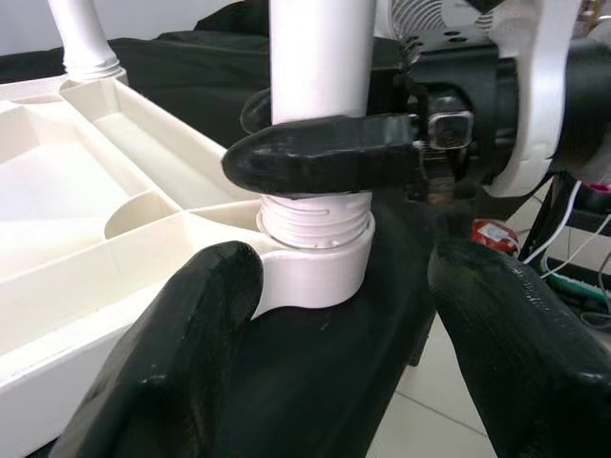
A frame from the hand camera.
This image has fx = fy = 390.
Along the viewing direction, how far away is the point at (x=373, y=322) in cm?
17.0 centimetres.
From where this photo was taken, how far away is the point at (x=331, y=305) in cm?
17.4 centimetres.
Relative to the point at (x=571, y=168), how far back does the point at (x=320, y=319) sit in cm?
4.6 centimetres.
